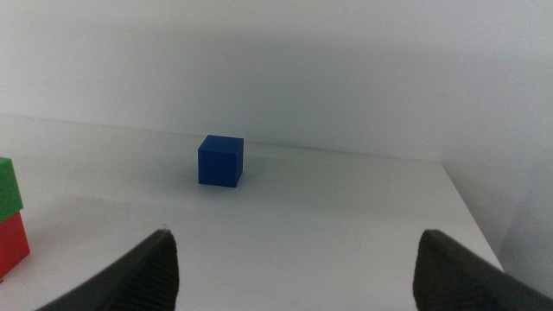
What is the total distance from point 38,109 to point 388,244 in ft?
2.042

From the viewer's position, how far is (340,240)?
1.415ft

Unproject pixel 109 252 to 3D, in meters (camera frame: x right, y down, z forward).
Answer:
(-0.158, 0.093, 0.384)

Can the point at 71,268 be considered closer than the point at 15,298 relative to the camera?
No

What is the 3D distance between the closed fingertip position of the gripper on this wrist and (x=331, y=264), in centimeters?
28.9

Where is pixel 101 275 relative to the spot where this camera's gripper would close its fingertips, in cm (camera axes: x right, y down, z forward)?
(-4.6, -0.5, -2.9)

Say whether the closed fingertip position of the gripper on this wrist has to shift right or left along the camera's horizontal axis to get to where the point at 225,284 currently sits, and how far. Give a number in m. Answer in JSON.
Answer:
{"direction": "left", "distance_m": 0.049}

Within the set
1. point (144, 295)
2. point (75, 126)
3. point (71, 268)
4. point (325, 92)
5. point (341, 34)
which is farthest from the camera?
point (75, 126)

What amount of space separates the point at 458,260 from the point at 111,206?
431mm

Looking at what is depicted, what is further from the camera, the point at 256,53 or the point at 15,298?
the point at 256,53

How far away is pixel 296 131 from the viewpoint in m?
0.652

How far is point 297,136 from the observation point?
2.151ft

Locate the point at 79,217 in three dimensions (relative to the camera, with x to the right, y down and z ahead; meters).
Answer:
(-0.212, 0.066, 0.434)

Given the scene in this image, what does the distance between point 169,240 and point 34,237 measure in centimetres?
36.1

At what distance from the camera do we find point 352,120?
63.4 centimetres

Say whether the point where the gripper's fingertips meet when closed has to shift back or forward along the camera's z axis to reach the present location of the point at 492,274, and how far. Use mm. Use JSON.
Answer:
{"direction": "back", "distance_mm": 31}

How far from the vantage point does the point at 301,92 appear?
62.3cm

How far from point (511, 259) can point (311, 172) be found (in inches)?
15.35

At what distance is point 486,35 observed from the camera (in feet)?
1.838

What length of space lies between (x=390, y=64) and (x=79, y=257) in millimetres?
484

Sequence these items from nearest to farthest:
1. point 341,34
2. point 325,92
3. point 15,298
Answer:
point 15,298
point 341,34
point 325,92

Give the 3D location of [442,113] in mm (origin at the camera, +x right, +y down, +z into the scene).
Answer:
(269, -69, 613)

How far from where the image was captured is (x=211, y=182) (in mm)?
516

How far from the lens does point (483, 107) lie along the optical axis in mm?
602

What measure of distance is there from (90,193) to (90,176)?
47 millimetres

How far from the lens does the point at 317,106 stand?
63.0cm

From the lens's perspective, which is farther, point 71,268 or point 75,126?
point 75,126
